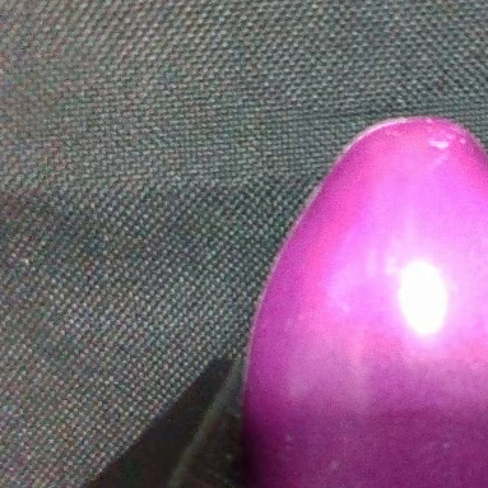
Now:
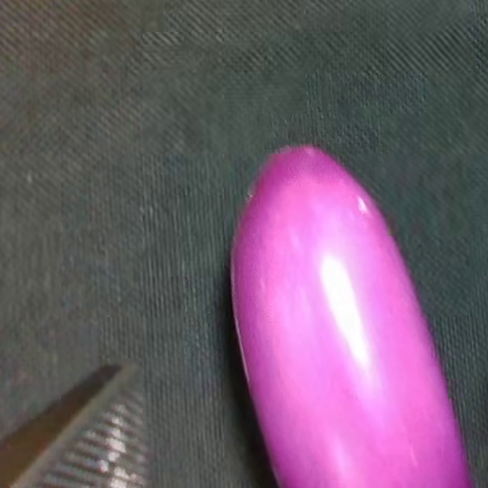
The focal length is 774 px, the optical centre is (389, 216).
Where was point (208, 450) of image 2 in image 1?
out of view
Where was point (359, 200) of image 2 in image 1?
moved
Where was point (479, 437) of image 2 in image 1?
out of view
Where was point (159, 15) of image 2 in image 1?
out of view
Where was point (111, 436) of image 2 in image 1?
on the gripper
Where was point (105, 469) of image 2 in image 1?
on the gripper
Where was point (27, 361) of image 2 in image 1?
out of view
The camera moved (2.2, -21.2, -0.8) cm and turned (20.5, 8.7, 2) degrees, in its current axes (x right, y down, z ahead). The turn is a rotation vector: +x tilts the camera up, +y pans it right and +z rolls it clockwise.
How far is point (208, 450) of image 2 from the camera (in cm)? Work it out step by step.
In image 1: out of view, so can't triangulate
Estimated depth ≈ 21.7 cm
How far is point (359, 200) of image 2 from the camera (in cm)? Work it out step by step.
In image 1: it moved, so can't triangulate
Estimated depth ≈ 20.3 cm
